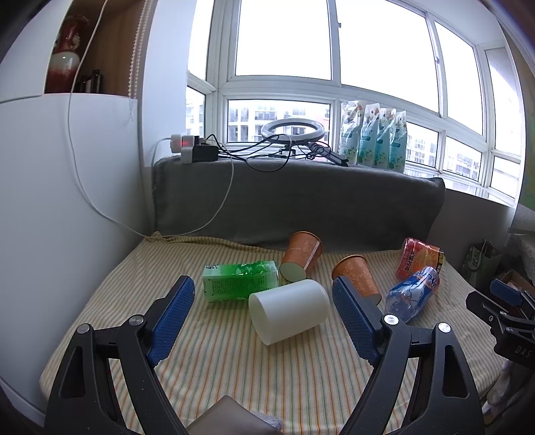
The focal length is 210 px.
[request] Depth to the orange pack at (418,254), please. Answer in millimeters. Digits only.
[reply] 321
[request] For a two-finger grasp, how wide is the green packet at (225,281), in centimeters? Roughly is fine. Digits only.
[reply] 6
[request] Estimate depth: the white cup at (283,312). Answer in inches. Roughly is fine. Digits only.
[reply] 9
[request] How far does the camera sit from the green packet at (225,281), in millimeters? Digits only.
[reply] 297
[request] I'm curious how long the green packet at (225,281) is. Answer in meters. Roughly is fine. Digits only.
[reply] 0.11
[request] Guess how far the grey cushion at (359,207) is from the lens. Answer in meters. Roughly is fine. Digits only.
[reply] 0.48
